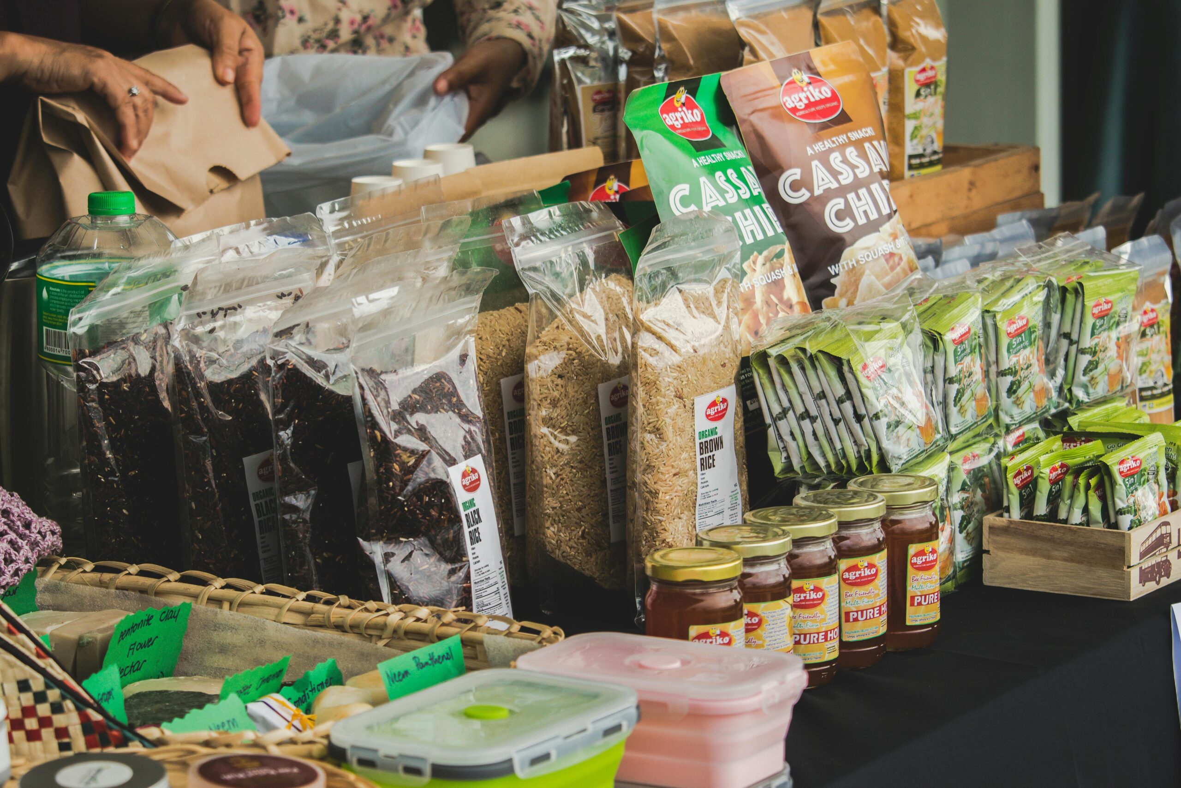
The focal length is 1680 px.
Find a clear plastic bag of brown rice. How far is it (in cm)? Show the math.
Position in the image: (575, 404)
Opposite edges: (572, 202), (579, 610)
Size in pixels = √((579 − 572)² + (610 − 202)²) = 408 px
Physical size ≈ 31.1 cm
Depth = focal length × physical size ÷ size in pixels = 1680 × 31.1 ÷ 408 = 128.1 cm
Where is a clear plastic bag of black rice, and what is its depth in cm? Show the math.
Position in the image: (428, 453)
Opposite edges: (418, 294), (437, 606)
Size in pixels = √((437 − 418)² + (606 − 294)²) = 313 px
Physical size ≈ 21.7 cm
Depth = focal length × physical size ÷ size in pixels = 1680 × 21.7 ÷ 313 = 116.5 cm
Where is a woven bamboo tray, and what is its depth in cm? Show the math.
Position in the image: (306, 606)
Opposite edges: (40, 567), (561, 638)
Size in pixels = √((561 − 40)² + (638 − 567)²) = 526 px
Physical size ≈ 35.1 cm
Depth = focal length × physical size ÷ size in pixels = 1680 × 35.1 ÷ 526 = 112.1 cm
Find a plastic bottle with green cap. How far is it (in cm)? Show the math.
Position in the image: (55, 305)
Opposite edges: (47, 514), (104, 191)
Size in pixels = √((104 − 47)² + (514 − 191)²) = 328 px
Physical size ≈ 26.2 cm
Depth = focal length × physical size ÷ size in pixels = 1680 × 26.2 ÷ 328 = 134.2 cm
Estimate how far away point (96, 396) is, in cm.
123.2
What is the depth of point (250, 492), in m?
1.240
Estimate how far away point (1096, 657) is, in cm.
120.9
